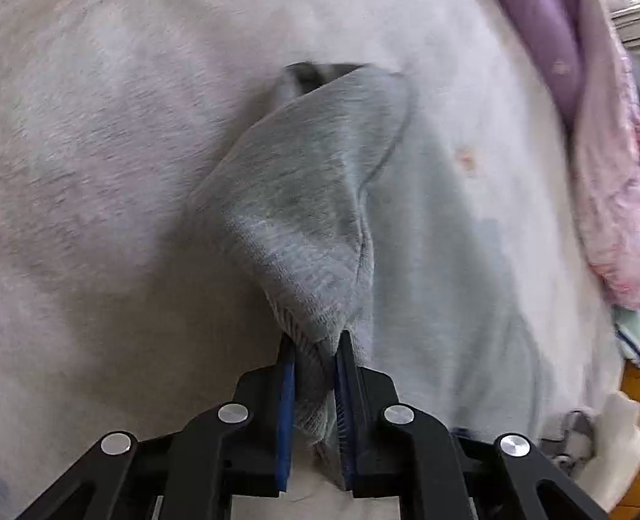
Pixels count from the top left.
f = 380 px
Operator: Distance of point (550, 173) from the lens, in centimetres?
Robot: Estimated at 56.1 cm.
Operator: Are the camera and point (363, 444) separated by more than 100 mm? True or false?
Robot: false
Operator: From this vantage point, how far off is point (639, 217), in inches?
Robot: The depth is 28.1 in.
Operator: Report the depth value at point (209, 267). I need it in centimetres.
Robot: Roughly 18.6 cm from the viewpoint.
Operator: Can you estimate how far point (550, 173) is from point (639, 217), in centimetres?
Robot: Straight line: 45.2 cm.
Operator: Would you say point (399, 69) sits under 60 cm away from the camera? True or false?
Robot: true
